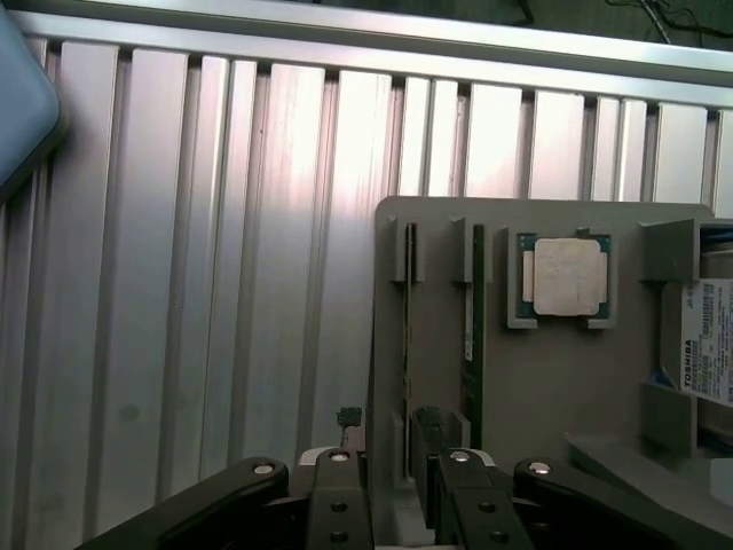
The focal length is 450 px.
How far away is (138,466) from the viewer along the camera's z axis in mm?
257

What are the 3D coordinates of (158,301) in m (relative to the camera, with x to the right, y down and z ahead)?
(-0.119, 0.012, 0.259)

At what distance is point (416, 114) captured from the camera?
27.0 cm

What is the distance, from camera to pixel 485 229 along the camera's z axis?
9.31 inches

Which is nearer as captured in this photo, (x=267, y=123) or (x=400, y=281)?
(x=400, y=281)

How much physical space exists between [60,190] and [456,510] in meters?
0.275

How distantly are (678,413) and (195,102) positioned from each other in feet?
1.060

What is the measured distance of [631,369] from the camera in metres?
0.267

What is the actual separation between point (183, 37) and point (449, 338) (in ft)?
0.769

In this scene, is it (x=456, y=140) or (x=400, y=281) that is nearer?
(x=400, y=281)

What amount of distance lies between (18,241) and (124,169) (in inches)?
2.83

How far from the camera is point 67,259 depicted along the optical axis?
25.5cm

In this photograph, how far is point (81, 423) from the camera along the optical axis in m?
0.255

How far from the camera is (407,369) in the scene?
245mm

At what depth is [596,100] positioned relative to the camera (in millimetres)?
278

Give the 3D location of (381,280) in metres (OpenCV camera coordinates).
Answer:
(0.010, 0.000, 0.262)
